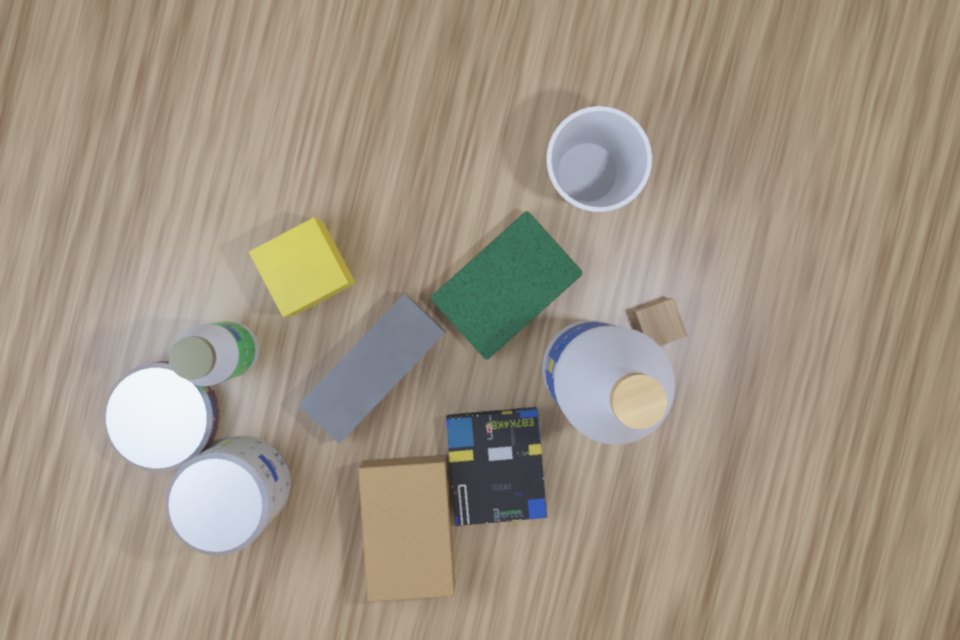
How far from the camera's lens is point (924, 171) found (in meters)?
0.968

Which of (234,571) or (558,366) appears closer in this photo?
(558,366)

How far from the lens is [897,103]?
3.172 feet

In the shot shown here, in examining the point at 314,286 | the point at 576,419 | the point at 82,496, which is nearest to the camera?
the point at 576,419

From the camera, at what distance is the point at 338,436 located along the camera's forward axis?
93.5 centimetres

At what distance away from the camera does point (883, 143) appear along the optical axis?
0.967 metres

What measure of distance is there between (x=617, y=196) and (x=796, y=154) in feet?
0.539

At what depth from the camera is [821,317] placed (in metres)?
0.971

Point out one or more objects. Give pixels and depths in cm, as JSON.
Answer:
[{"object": "bottle", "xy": [214, 352], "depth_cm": 84.4}, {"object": "cup", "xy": [599, 159], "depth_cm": 96.4}]

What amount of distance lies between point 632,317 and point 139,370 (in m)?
0.388

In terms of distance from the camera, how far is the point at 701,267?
970mm

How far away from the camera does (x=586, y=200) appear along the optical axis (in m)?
0.964

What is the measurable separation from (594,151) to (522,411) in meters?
0.213

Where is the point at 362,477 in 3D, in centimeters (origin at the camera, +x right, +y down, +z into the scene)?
(-9.0, 12.0, 92.7)

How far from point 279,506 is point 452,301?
0.205 metres

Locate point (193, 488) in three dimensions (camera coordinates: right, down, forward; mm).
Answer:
(-203, 120, 863)

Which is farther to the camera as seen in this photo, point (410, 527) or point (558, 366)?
point (410, 527)

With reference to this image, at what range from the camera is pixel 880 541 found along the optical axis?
975 mm
